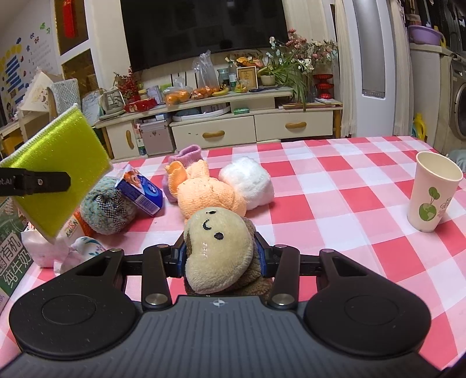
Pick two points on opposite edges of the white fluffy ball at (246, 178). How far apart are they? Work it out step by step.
Real span ≈ 6.9 cm
Edges: (231, 163), (269, 203)
Span in pixels = √((269 - 231)² + (203 - 163)²) = 55 px
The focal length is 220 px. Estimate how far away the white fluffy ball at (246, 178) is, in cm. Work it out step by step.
Depth = focal length × real span / span in pixels = 220 × 6.9 / 55 = 27.6 cm
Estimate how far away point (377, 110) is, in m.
1.044
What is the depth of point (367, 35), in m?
0.843
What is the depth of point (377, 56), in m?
0.876
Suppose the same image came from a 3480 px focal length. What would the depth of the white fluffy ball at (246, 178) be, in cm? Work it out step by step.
Depth = focal length × real span / span in pixels = 3480 × 6.9 / 55 = 436.6 cm
